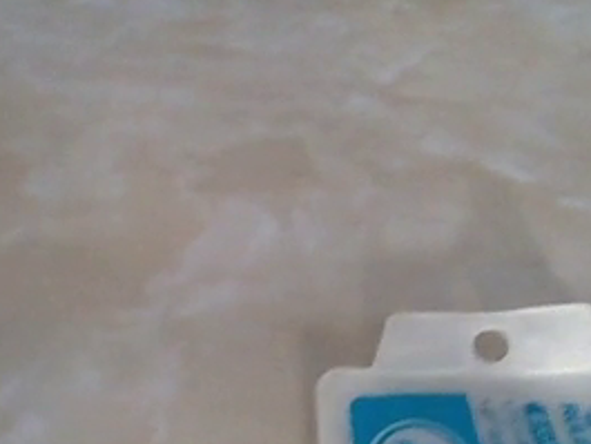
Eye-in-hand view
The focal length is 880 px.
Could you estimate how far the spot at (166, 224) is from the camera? 23.1 centimeters
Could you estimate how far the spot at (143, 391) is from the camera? 19.1 centimeters
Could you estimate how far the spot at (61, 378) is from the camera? 19.2 centimeters
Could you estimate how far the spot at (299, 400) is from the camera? 19.3 centimeters
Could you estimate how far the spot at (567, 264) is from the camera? 23.2 centimeters
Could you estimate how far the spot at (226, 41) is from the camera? 29.8 centimeters
